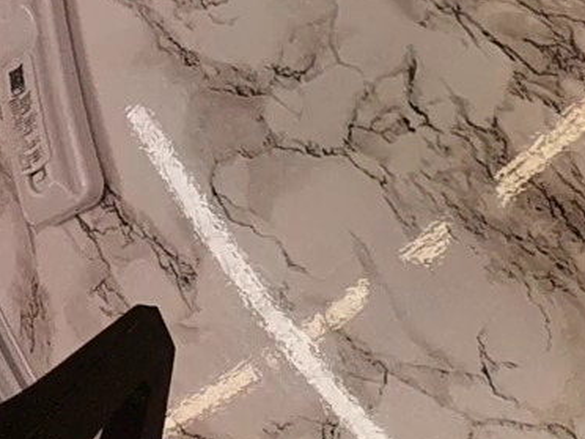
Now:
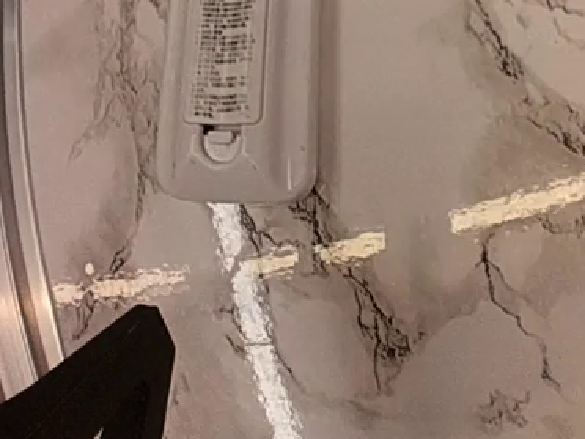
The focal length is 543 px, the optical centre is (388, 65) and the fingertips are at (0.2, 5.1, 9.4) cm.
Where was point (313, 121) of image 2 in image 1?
[87, 147]
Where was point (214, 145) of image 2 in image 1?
[38, 183]
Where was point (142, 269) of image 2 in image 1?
[47, 285]
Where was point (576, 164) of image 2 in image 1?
[250, 104]
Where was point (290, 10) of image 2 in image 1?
[52, 87]
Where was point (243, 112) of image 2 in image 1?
[43, 157]
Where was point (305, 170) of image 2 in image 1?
[88, 177]
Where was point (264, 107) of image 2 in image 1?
[52, 149]
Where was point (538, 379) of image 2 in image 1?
[286, 269]
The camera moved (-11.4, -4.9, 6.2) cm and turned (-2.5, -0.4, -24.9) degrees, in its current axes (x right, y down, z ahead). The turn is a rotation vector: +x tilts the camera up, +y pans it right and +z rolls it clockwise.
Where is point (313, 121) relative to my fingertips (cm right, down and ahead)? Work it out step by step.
Match in image 1: (87, 147)
Lens distortion: too large to triangulate
Depth by eye ≈ 15.9 cm
Right of the camera = (x − centre x) × depth / focal length = (313 − 388) × 15.9 / 543 = -2.2 cm
Down from the camera = (y − centre y) × depth / focal length = (121 − 65) × 15.9 / 543 = 1.6 cm
Offset = (right, down, depth) − fingertips = (-2.2, 1.6, 15.9) − (0.2, 5.1, 9.4) = (-2.4, -3.5, 6.5) cm
Between the fingers? no
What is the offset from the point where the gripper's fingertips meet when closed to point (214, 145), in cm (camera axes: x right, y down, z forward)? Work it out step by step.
Match in image 1: (38, 183)
Lens distortion: too large to triangulate
Depth by eye ≈ 14.7 cm
Right of the camera ≈ -4.9 cm
Down from the camera ≈ 2.3 cm
Offset = (right, down, depth) − fingertips = (-4.9, 2.3, 14.7) − (0.2, 5.1, 9.4) = (-5.1, -2.8, 5.3) cm
Between the fingers? no
